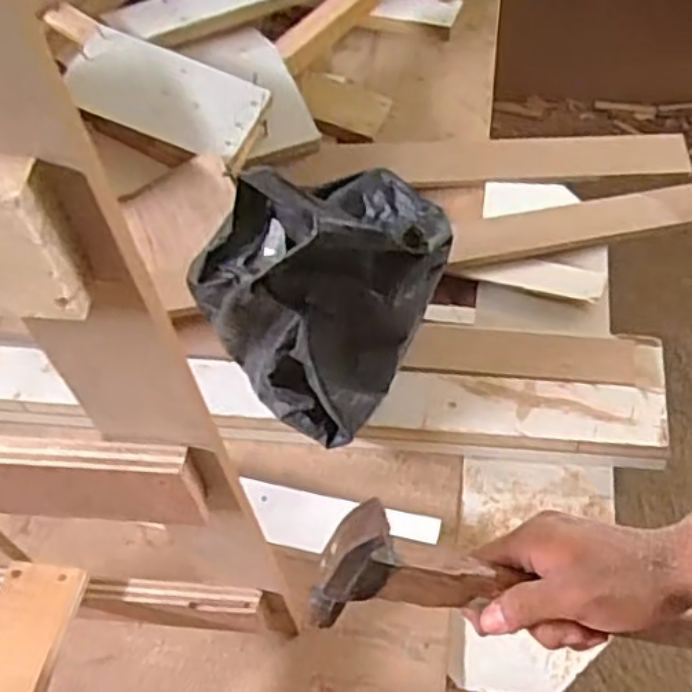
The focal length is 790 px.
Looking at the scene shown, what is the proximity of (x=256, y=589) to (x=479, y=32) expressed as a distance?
760 millimetres

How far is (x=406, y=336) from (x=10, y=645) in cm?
32.9

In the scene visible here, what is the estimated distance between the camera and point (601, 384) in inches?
24.20

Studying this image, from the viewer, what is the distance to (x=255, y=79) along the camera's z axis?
2.592 feet

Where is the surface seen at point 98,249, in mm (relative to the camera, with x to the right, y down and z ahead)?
(-76, -29, 253)

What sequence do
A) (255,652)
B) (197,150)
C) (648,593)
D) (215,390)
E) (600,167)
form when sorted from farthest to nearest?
(600,167) > (197,150) > (215,390) > (255,652) > (648,593)

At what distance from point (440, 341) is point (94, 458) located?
0.374 meters

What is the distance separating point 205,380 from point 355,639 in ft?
0.822

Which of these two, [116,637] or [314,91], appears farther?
[314,91]

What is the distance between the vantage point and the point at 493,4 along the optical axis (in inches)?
39.14

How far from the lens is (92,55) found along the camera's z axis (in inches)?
31.00

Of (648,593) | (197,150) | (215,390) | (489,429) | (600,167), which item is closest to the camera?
(648,593)

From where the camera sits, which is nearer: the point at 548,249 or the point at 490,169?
the point at 548,249

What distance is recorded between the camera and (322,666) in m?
0.533

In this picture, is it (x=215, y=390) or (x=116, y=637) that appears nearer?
(x=116, y=637)

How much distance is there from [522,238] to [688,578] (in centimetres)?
39.7

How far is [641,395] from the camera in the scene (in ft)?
1.984

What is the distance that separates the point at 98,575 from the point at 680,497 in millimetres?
1145

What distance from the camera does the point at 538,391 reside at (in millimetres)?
615

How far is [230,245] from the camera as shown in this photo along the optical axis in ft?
1.719

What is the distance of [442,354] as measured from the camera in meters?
0.652

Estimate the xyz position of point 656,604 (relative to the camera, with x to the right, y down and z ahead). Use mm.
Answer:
(168, 140, 406)

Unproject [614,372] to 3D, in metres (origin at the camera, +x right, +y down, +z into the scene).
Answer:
(0.217, 0.021, 0.623)
